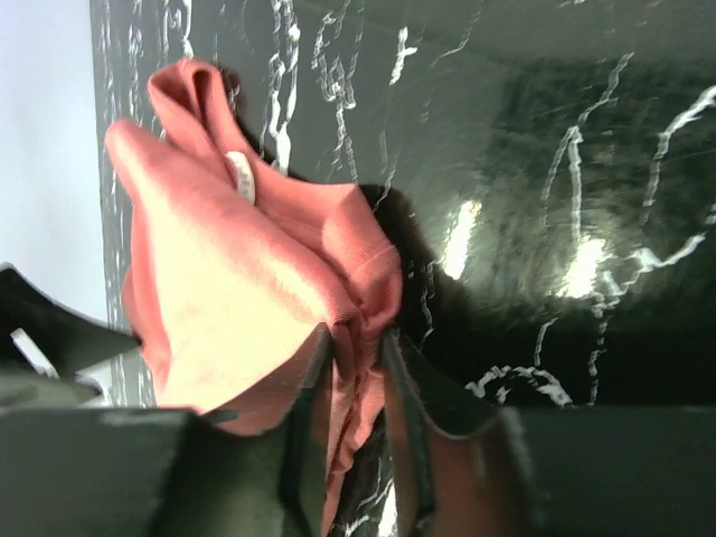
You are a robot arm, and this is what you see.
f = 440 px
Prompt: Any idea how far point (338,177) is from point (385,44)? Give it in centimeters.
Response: 4.9 centimetres

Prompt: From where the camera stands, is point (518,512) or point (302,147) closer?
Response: Point (518,512)

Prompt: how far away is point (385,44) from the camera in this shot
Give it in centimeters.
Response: 14.0 centimetres

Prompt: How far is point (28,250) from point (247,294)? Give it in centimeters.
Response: 64.7 centimetres

